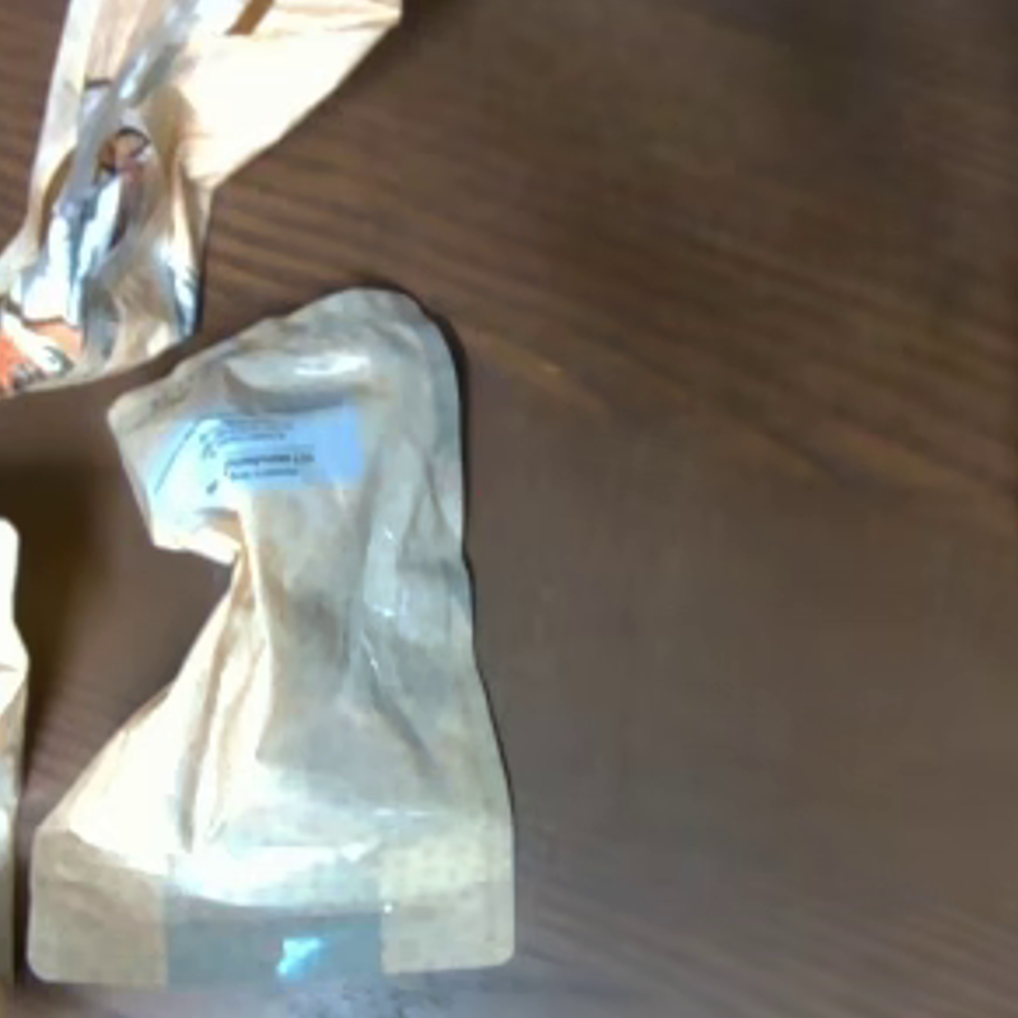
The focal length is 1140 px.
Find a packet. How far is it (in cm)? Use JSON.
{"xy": [271, 844], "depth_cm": 35.8}
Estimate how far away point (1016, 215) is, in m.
0.383
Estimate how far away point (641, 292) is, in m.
0.389
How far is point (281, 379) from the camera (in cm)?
35.3
